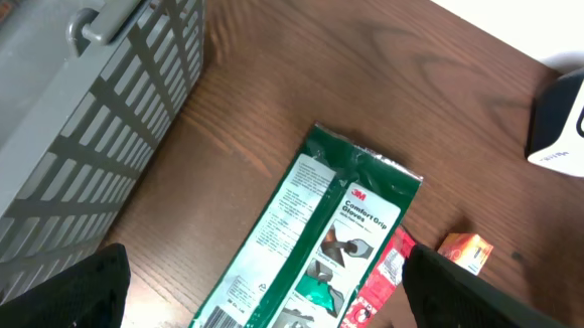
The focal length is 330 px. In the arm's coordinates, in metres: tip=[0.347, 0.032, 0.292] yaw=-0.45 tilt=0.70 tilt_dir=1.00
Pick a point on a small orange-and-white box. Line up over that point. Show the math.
Small orange-and-white box: pixel (466, 249)
Going straight down, the gripper lands at: (235, 236)
Gap right in the picture ≈ 0.250 m
Gap up in the picture ≈ -0.011 m
Picture right, in the arm's axes = (cos(yaw), sin(yaw)) = (cos(-0.45), sin(-0.45)) = (0.900, -0.435)
Picture up, in the arm's axes = (-sin(yaw), cos(yaw)) = (0.435, 0.900)
Move = gap right × picture right + gap up × picture up = 0.250 × (0.900, -0.435) + (-0.011) × (0.435, 0.900) = (0.220, -0.119) m
New position = tip + move = (0.347, 0.032) + (0.220, -0.119) = (0.567, -0.087) m
Length of the move = √(0.220² + (-0.119)²) = 0.250 m
Already lined up (within 0.02 m)? 0.250 ≥ 0.02, so no
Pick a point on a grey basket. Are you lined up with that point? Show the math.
Grey basket: pixel (93, 55)
Going straight down, the gripper lands at: (235, 236)
Gap right in the picture ≈ -0.081 m
Gap up in the picture ≈ 0.095 m
Picture right, in the arm's axes = (cos(yaw), sin(yaw)) = (cos(-0.45), sin(-0.45)) = (0.900, -0.435)
Picture up, in the arm's axes = (-sin(yaw), cos(yaw)) = (0.435, 0.900)
Move = gap right × picture right + gap up × picture up = -0.081 × (0.900, -0.435) + 0.095 × (0.435, 0.900) = (-0.032, 0.121) m
New position = tip + move = (0.347, 0.032) + (-0.032, 0.121) = (0.315, 0.153) m
Length of the move = √((-0.032)² + 0.121²) = 0.125 m
Lined up (within 0.02 m)? 0.125 ≥ 0.02, so no
